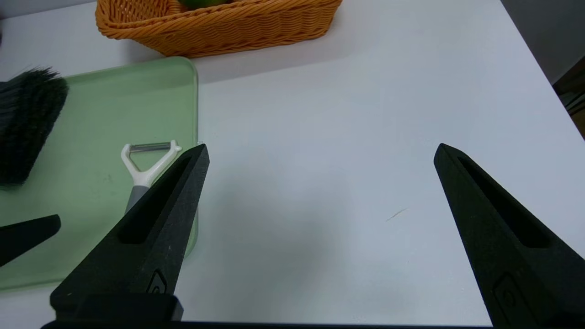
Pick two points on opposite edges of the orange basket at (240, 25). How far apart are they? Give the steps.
Real size ≈ 26.2 cm
Opposite edges: (98, 28), (328, 28)
Size in pixels = 328 − 98 = 230 px
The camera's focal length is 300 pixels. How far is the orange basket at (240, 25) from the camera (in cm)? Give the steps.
Depth = focal length × real size ÷ size in pixels = 300 × 26.2 ÷ 230 = 34.2 cm
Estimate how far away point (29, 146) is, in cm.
34.9
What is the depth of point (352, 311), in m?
0.260
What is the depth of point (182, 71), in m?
0.389
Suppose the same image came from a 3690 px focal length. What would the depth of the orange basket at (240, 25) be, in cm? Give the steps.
Depth = focal length × real size ÷ size in pixels = 3690 × 26.2 ÷ 230 = 420.3 cm
